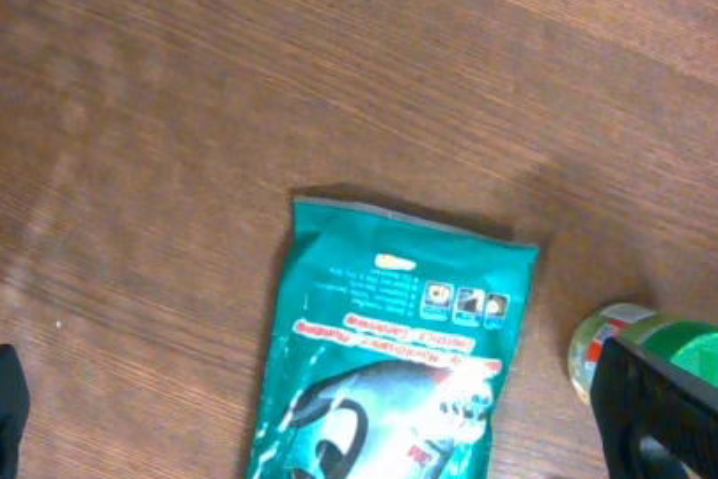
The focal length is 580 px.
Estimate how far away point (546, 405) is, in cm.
33.5
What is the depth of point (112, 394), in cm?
32.3
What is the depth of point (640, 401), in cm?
8.2
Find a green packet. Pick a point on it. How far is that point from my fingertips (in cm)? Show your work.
Where the fingertips would meet: pixel (308, 375), depth ≈ 9.5 cm
Green packet: pixel (405, 288), depth ≈ 31.2 cm
Ahead = object depth - fingertip depth = 31.2 - 9.5 = 21.7 cm
Right of the fingertips ≈ 5.0 cm
Down from the fingertips ≈ 3.0 cm
Straight-line distance = sqrt(ahead^2 + right^2 + down^2) = sqrt(21.7^2 + 5.0^2 + 3.0^2) = 22.5 cm
